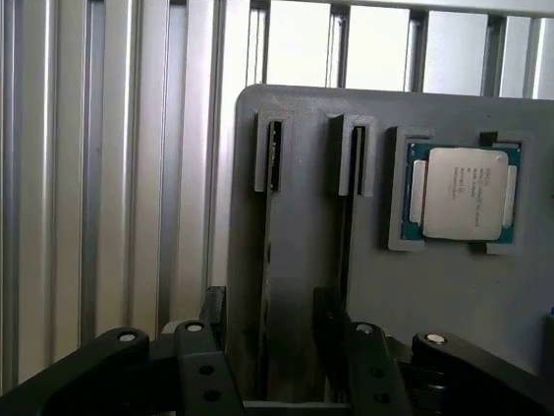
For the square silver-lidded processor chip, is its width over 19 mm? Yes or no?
Yes.
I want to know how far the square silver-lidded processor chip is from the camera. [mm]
Approximately 175 mm.
